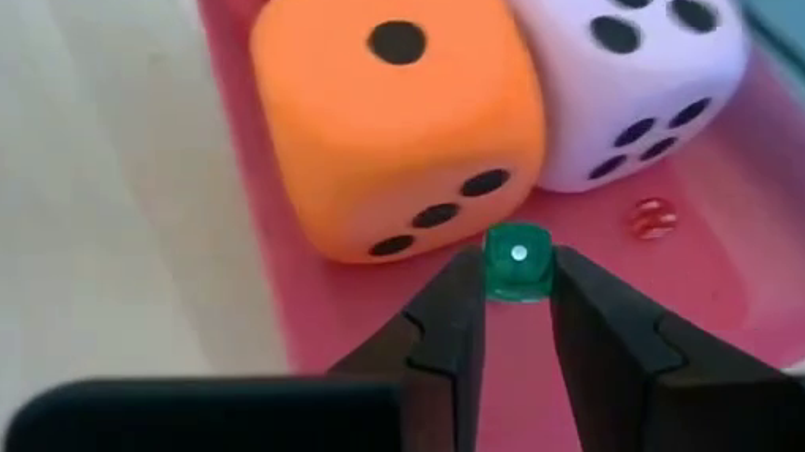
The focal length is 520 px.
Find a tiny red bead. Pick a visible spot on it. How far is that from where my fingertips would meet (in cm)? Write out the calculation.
Where the fingertips would meet: pixel (522, 271), depth ≈ 10.9 cm
Tiny red bead: pixel (652, 218), depth ≈ 22.1 cm
Forward = object depth - fingertip depth = 22.1 - 10.9 = 11.2 cm
Right of the fingertips ≈ 6.7 cm
Down from the fingertips ≈ -0.4 cm
Total distance = √(forward² + right² + down²) = √(11.2² + 6.7² + (-0.4)²) = 13.1 cm
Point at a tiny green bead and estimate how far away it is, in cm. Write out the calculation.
Position in the image: (517, 267)
Edges: (517, 223), (517, 302)
Span in the image = 302 - 223 = 79 px
Real span ≈ 1.6 cm
Depth = focal length × real span / span in the image = 520 × 1.6 / 79 = 10.5 cm
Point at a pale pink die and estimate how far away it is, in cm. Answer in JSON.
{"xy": [627, 51], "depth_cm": 16.1}
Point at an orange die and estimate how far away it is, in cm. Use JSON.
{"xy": [397, 106], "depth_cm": 13.9}
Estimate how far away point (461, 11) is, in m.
0.156
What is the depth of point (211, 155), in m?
0.213
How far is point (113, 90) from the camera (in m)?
0.221
